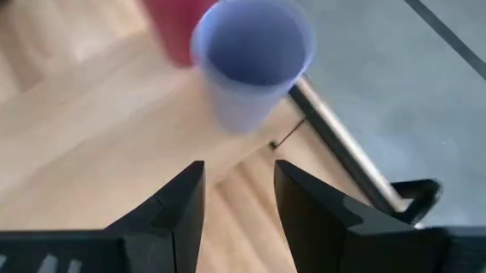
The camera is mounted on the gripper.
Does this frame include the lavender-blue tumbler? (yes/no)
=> Yes.
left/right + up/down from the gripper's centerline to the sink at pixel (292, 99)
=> I can't answer that: there isn't a sink in the photo.
